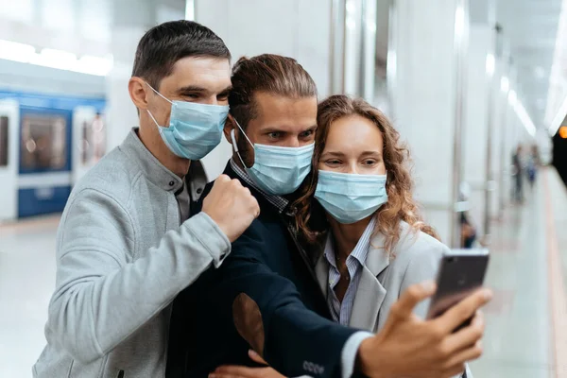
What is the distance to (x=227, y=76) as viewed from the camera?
1.67 m

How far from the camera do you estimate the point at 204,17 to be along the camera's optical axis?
10.5 ft

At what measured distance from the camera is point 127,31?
9.28 feet

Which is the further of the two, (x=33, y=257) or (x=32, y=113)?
(x=32, y=113)

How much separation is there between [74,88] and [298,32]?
4.41 ft

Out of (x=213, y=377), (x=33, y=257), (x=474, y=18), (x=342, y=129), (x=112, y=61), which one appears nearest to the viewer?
(x=213, y=377)

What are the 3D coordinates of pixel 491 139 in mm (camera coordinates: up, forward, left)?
(1061, 13031, -4455)

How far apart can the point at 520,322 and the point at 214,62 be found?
5579mm

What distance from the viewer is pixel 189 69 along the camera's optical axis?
1.64 metres

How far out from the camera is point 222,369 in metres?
1.48

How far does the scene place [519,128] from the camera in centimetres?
3441

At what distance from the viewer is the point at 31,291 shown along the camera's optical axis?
4.37 m

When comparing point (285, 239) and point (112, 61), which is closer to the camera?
point (285, 239)

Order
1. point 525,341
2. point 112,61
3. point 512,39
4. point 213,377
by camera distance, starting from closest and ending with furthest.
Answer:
1. point 213,377
2. point 112,61
3. point 525,341
4. point 512,39

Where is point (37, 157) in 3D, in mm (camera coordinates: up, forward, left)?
(392, 7551, 3049)

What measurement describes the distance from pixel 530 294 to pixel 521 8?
247 inches

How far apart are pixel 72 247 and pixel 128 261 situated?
19 centimetres

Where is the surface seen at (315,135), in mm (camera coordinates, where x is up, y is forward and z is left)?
(159, 1812, -94)

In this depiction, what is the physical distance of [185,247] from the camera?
3.98 feet

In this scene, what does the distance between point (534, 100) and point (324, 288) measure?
3947 cm

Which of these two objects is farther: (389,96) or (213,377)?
(389,96)

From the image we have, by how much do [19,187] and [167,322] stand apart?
13.3ft

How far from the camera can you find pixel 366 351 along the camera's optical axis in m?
1.02
